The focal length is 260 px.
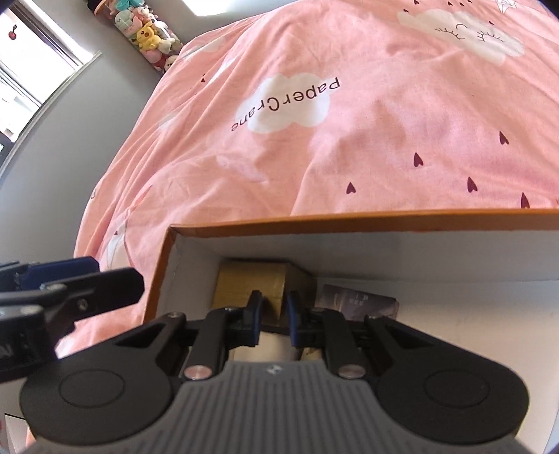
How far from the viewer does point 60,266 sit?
12.0 centimetres

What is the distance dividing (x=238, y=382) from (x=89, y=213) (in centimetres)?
55.5

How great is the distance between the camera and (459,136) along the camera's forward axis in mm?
187

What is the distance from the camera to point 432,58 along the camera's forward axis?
0.224 meters

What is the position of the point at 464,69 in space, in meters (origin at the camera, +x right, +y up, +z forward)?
(0.225, 0.198, 0.203)

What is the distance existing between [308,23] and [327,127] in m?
0.220

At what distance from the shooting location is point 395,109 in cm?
22.4

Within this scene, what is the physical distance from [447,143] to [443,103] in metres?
0.041

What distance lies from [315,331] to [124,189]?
1.460ft

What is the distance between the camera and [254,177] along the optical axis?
0.289m

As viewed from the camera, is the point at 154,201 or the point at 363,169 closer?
the point at 363,169

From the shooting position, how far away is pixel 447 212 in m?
0.079

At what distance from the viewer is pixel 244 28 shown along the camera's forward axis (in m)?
0.649

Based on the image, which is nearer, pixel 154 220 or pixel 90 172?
pixel 154 220

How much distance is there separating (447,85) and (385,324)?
259 millimetres

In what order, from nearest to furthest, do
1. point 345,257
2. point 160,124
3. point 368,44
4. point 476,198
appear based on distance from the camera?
point 345,257 → point 476,198 → point 368,44 → point 160,124

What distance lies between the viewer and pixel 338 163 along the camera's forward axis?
0.257 metres

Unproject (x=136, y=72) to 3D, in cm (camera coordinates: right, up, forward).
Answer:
(-96.5, 112.0, 135.1)

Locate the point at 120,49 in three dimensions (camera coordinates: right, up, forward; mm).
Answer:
(-1058, 1264, 1194)

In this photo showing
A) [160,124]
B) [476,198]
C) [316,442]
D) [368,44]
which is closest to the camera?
[316,442]

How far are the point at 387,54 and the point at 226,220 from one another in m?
0.293

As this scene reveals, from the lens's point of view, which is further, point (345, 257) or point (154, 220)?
point (154, 220)

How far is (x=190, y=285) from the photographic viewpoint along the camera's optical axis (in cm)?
17.2
